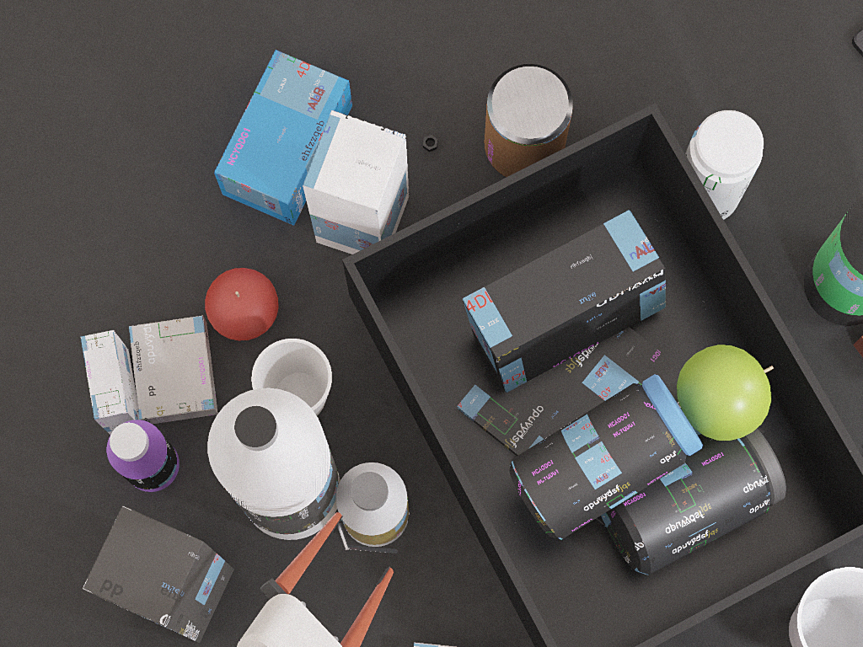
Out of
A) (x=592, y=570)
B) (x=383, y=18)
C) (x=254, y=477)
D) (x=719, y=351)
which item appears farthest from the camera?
(x=383, y=18)

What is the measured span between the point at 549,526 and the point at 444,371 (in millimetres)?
219

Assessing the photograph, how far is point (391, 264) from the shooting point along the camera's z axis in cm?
155.7

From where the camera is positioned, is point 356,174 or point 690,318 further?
point 690,318

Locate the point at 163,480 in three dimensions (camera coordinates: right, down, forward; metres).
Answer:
(-0.231, 0.136, 1.546)

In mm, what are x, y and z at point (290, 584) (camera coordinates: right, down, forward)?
(-100, 185, 1268)

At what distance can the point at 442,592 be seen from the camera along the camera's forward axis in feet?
5.087

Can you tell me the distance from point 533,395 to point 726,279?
0.197 meters

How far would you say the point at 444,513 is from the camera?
5.140ft

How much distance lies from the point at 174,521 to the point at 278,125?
0.361 meters

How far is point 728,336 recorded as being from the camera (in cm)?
160.0

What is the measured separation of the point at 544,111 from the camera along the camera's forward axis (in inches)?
60.53

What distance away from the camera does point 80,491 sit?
1.573m

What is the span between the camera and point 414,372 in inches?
62.74

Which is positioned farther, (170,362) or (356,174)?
(170,362)

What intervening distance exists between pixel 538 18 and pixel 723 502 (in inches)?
19.66

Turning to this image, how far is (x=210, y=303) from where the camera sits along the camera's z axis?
1.562 metres
